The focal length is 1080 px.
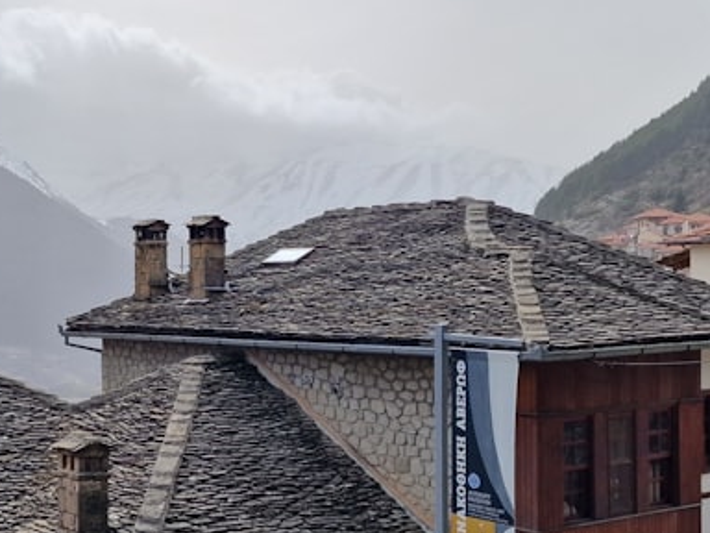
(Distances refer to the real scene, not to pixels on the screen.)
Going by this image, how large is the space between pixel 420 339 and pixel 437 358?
4.07 ft

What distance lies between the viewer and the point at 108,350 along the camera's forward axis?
65.9ft

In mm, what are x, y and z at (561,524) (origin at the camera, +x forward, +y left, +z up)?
(13807, -2472, -3178)

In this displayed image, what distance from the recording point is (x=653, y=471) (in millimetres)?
15388

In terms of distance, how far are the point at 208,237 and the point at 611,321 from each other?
25.1ft

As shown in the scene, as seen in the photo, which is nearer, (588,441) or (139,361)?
(588,441)

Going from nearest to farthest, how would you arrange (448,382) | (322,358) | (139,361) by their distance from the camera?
(448,382) < (322,358) < (139,361)

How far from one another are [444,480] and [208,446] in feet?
11.4

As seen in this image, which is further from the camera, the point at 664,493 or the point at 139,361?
the point at 139,361

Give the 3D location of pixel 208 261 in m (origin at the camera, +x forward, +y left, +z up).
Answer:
(19.42, 2.65, 0.09)

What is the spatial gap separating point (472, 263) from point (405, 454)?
131 inches

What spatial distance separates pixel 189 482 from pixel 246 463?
1.17 meters

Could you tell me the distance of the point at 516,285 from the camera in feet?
49.3

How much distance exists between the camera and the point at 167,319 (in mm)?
18709

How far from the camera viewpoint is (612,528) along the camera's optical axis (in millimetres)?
14370

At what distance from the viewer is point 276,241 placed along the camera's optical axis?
72.6 feet

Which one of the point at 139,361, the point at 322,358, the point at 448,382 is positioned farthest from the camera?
the point at 139,361

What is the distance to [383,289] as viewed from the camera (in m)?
16.6

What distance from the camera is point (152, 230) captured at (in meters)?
20.5

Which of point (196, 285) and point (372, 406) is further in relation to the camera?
point (196, 285)

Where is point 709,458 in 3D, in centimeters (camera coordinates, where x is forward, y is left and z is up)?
(1704, -511, -285)

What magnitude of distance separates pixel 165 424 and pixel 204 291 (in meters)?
4.64

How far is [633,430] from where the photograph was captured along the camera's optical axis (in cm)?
1490
